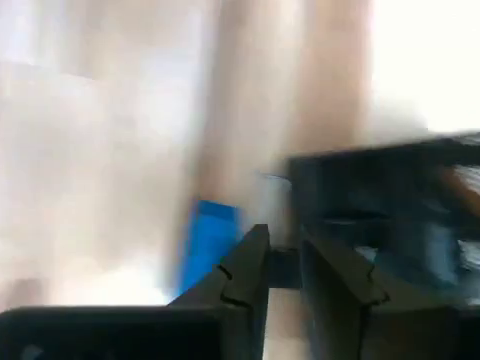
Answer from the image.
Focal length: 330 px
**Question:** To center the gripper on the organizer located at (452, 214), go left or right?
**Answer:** Right.

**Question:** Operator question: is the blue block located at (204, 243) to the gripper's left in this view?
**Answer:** Yes.

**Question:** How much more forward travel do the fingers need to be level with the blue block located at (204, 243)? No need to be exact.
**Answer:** 0.03 m.

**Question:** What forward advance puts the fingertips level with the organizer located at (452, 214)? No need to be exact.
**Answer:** 0.04 m.

